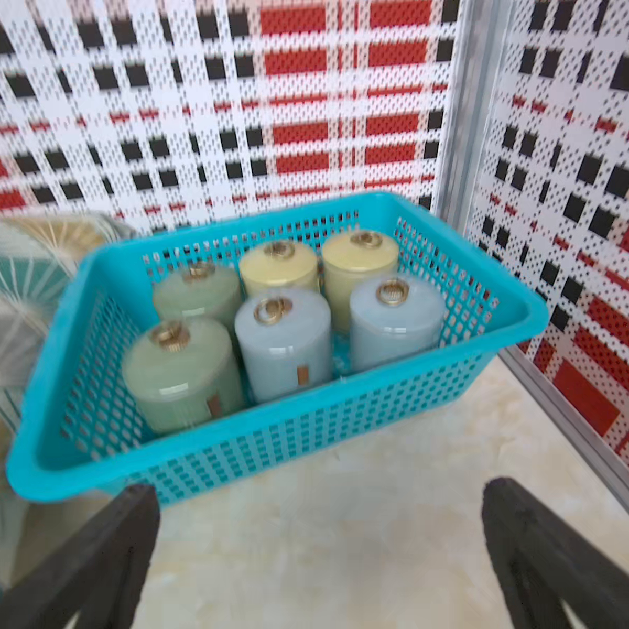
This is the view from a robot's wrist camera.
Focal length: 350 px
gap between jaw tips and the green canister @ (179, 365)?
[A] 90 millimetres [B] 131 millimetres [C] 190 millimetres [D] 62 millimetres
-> [C]
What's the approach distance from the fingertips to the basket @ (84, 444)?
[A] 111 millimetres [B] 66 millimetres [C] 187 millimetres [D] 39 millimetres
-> [A]
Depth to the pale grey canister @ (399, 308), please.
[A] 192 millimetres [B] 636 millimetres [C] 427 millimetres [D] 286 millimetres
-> [D]
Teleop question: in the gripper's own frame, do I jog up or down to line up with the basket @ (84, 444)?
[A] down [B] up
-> [A]
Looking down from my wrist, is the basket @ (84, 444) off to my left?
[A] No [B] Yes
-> [B]
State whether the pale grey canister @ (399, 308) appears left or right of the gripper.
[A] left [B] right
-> [B]
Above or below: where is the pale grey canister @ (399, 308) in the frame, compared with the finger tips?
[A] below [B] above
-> [B]
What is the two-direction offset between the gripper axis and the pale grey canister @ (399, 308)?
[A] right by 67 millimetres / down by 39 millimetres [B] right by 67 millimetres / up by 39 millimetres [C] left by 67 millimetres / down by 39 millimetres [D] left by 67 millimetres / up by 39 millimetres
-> [A]
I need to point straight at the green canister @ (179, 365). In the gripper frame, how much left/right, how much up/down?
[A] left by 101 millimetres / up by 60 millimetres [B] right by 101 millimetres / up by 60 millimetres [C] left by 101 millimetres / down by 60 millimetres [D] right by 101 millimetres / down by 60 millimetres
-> [C]
